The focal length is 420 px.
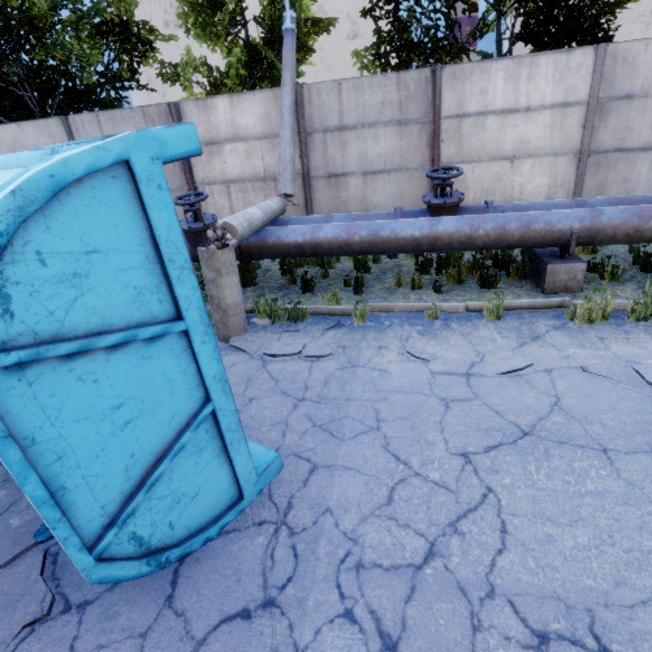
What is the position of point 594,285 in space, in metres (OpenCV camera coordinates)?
(4.50, -0.68, 7.12)

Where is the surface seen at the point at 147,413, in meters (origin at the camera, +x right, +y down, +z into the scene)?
(-1.10, 0.54, 2.53)

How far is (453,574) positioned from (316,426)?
1.90 meters

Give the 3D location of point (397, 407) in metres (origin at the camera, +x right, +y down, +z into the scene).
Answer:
(0.76, 0.88, 4.47)

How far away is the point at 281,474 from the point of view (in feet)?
12.2

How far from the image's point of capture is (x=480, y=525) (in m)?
3.09

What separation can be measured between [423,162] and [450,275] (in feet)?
10.1

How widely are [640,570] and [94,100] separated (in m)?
16.6

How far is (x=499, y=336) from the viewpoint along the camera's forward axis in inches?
227

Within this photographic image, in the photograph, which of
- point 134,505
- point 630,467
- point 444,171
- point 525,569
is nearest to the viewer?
point 134,505

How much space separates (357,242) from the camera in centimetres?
713

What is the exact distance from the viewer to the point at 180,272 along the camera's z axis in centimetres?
250

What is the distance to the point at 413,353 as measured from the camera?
17.8ft

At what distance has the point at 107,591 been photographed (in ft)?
9.31

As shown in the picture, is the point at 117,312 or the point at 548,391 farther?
the point at 548,391

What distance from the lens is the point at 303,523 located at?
322cm

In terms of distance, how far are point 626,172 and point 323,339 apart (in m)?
7.44

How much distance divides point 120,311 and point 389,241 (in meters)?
5.40

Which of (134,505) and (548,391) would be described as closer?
(134,505)

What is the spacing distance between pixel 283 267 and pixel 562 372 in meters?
5.79

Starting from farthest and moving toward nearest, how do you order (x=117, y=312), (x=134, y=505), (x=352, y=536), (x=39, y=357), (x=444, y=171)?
(x=444, y=171)
(x=352, y=536)
(x=134, y=505)
(x=117, y=312)
(x=39, y=357)

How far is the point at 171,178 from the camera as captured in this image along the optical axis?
10.2m

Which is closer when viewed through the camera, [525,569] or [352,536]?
[525,569]
